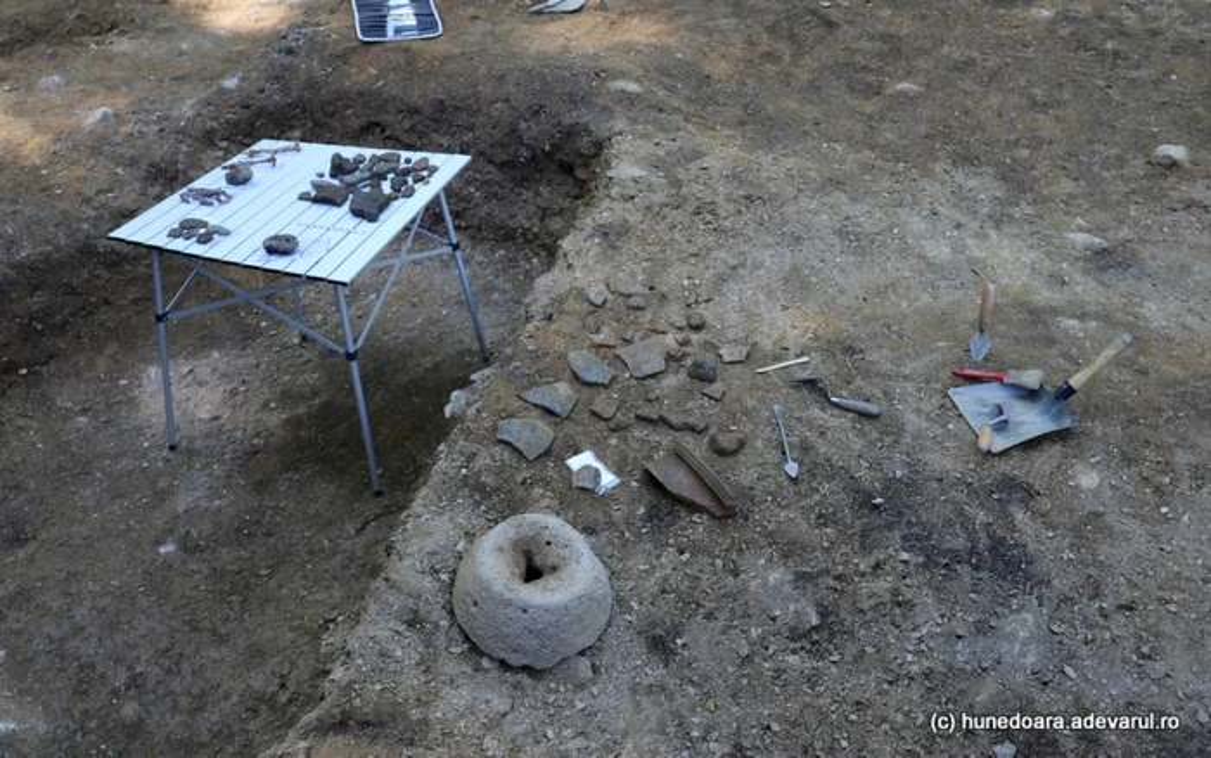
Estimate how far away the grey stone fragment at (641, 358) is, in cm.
430.1
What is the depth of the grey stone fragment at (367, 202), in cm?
410.5
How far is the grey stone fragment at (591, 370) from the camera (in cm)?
423.8
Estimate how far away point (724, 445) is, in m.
3.885
